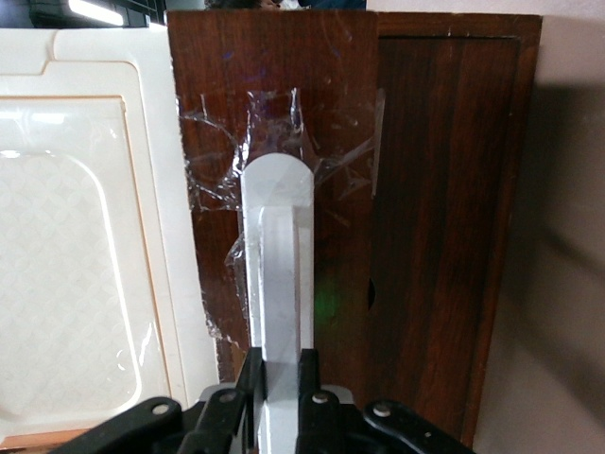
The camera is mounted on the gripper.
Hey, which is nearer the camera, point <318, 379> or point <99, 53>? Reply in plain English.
Point <318, 379>.

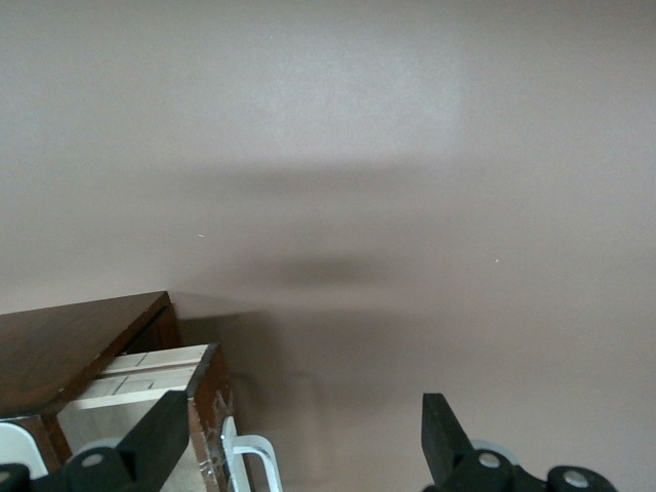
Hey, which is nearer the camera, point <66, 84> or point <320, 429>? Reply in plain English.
Point <66, 84>.

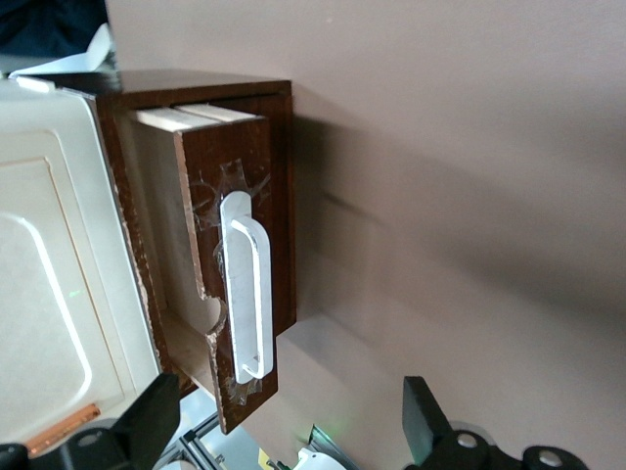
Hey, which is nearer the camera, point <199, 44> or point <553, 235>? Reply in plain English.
Point <553, 235>.

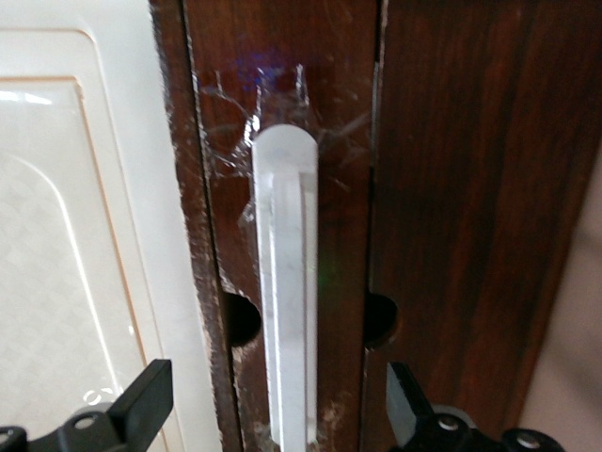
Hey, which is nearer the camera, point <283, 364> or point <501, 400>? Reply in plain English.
Point <283, 364>.

